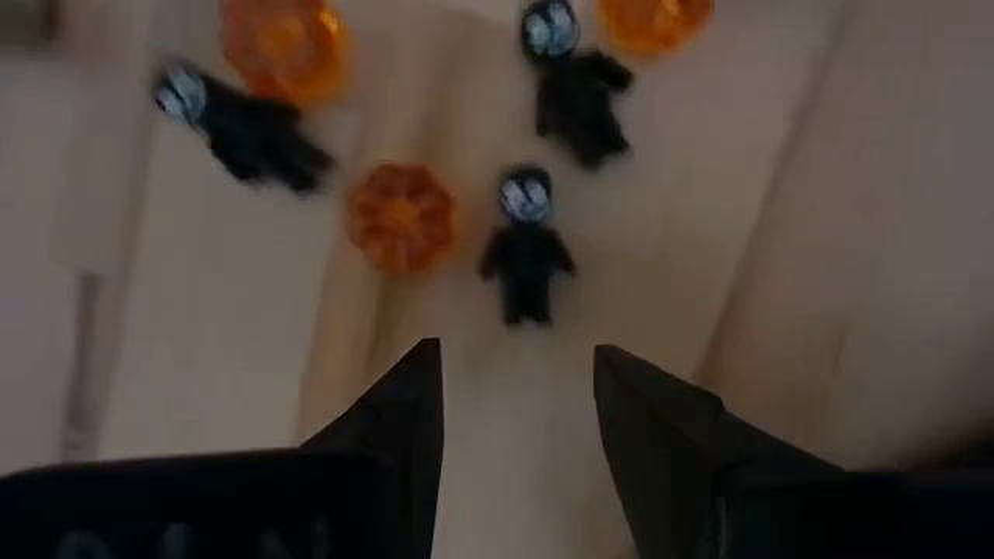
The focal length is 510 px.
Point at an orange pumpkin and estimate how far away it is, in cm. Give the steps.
Pixel: (649, 25)
Endpoints: (604, 27), (701, 27)
Span in pixels = 701 − 604 = 97 px
Real span ≈ 2.0 cm
Depth = focal length × real span ÷ span in pixels = 510 × 2.0 ÷ 97 = 10.5 cm
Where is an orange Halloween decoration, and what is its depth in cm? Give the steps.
Pixel: (401, 207)
Endpoints: (367, 178), (437, 259)
Span in pixels = √((437 − 367)² + (259 − 178)²) = 107 px
Real span ≈ 2.3 cm
Depth = focal length × real span ÷ span in pixels = 510 × 2.3 ÷ 107 = 11.0 cm
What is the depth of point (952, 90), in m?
0.115
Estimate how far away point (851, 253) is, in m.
0.122
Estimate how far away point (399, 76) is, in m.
0.109
